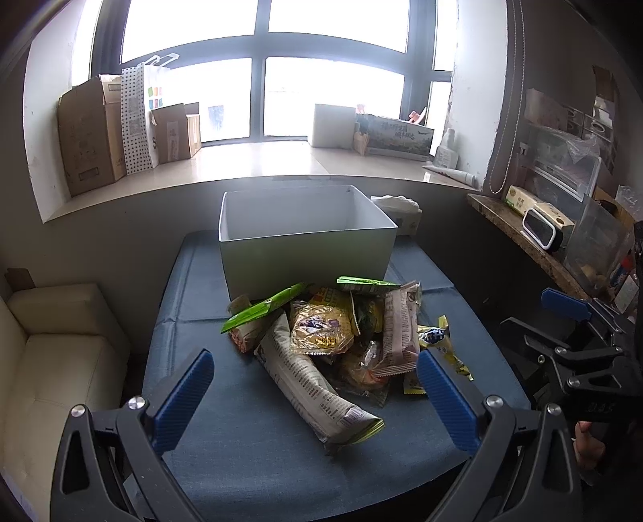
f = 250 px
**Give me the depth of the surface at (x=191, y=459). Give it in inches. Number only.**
8.0

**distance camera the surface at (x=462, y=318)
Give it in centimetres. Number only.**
40.6

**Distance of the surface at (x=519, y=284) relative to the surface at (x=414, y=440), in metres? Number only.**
1.257

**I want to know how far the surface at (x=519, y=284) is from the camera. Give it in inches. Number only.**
39.8

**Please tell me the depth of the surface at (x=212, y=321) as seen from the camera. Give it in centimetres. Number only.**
36.9

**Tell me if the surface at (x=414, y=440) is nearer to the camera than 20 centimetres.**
No

